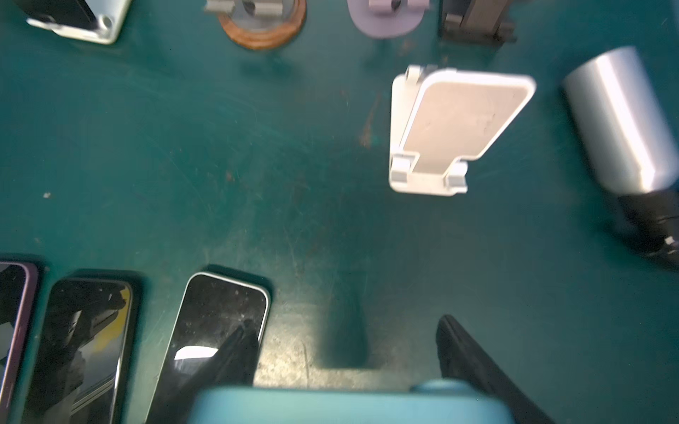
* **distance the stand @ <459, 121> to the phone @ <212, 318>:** 23.5 centimeters
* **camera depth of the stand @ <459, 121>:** 15.8 centimeters
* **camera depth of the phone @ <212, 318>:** 19.5 centimeters
